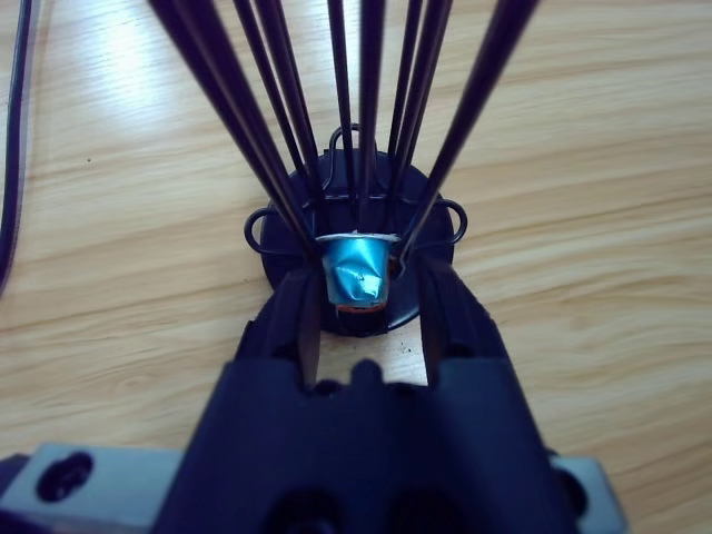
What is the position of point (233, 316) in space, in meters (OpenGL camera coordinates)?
(-0.075, -0.019, -0.187)

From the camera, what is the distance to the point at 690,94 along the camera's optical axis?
0.726 feet

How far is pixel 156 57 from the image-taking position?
0.215m

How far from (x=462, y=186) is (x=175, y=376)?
200mm

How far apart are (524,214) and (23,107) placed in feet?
1.086

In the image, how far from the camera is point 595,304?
0.637ft

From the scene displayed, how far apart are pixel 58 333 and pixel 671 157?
1.287ft

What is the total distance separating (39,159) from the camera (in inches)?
7.91

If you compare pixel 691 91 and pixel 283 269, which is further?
pixel 691 91

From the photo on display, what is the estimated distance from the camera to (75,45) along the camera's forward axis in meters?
0.216

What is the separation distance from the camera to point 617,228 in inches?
7.97

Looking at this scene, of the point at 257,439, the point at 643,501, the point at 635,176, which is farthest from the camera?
the point at 635,176

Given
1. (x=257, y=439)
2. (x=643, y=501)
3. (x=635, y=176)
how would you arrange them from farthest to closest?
1. (x=635, y=176)
2. (x=643, y=501)
3. (x=257, y=439)

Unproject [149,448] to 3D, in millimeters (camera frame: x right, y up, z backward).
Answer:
(-108, -83, -164)

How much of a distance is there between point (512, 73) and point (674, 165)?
0.122m

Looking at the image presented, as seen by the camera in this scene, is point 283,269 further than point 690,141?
No

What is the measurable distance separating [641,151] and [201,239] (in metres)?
0.283

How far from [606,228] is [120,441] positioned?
305mm

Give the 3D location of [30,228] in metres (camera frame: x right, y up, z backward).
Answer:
(-0.201, 0.033, -0.193)

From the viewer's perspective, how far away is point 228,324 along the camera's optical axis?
187 mm

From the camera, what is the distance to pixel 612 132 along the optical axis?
0.214m

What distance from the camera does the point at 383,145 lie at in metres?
0.208

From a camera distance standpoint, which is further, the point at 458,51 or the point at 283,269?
the point at 458,51
